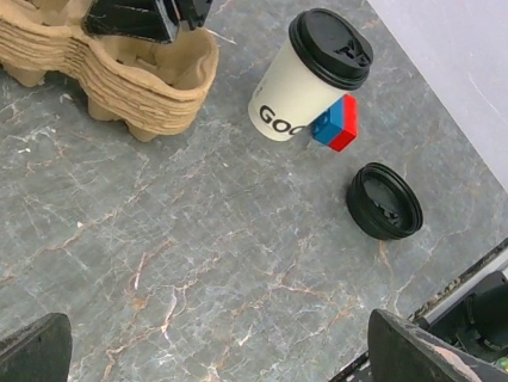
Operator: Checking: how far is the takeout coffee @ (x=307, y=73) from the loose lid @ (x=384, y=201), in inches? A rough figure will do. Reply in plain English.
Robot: Between the takeout coffee @ (x=307, y=73) and the loose lid @ (x=384, y=201), the distance is 7 inches.
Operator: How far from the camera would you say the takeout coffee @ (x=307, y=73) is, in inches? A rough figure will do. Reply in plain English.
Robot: In this image, the depth of the takeout coffee @ (x=307, y=73) is roughly 19 inches.
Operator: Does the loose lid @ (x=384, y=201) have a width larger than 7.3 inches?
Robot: No.
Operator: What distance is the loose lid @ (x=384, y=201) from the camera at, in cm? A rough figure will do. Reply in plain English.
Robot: Along the camera's viewing axis, the loose lid @ (x=384, y=201) is 58 centimetres out.
